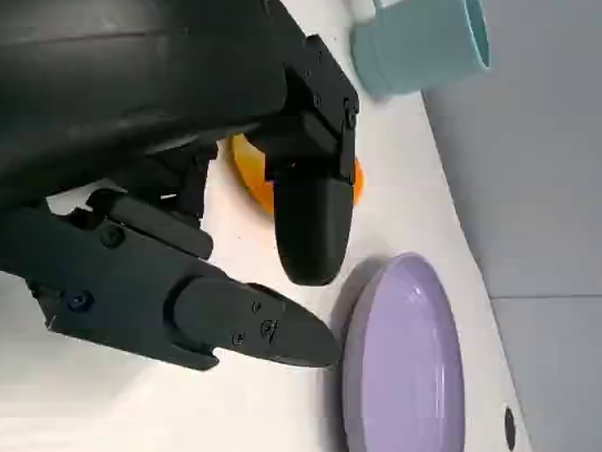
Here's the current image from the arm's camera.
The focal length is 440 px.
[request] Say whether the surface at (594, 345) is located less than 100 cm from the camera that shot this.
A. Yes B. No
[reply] A. Yes
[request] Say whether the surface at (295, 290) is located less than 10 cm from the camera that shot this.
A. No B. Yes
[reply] A. No
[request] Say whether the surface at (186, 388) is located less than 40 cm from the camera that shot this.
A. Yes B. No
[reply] A. Yes
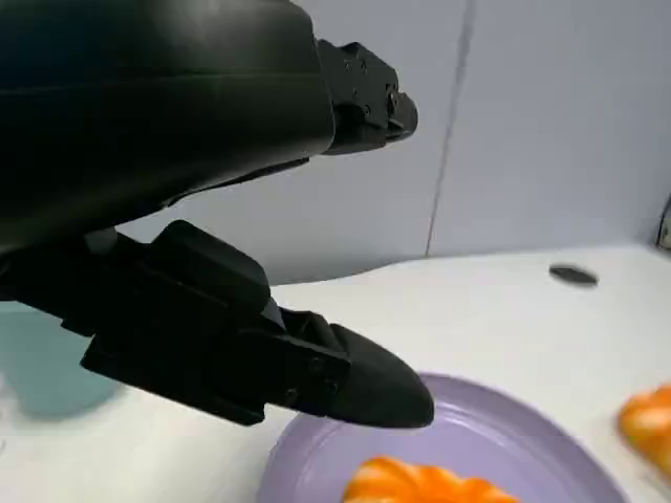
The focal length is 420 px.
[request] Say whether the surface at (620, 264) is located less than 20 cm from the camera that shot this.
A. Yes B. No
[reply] B. No
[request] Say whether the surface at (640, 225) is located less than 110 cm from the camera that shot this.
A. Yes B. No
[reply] A. Yes
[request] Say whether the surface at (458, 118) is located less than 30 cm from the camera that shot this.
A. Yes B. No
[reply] B. No
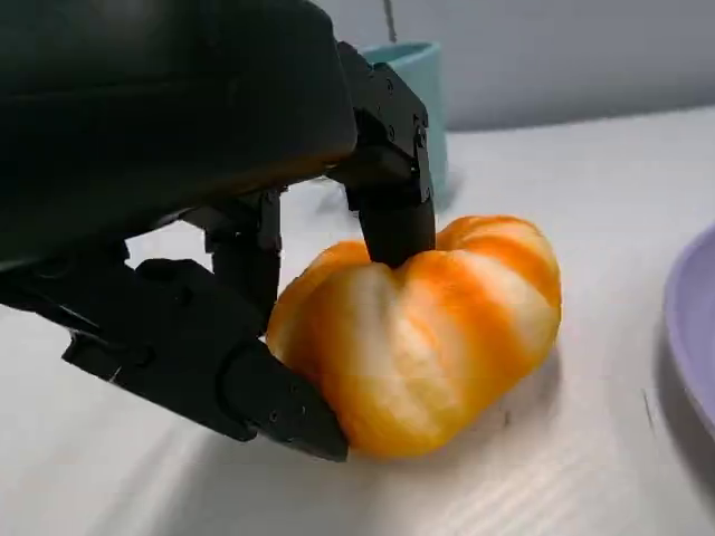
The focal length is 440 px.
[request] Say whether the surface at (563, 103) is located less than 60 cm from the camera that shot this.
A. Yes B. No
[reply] A. Yes
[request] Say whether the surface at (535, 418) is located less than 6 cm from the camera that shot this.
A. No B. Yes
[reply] A. No
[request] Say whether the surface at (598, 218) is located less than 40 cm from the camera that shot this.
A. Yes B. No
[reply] A. Yes
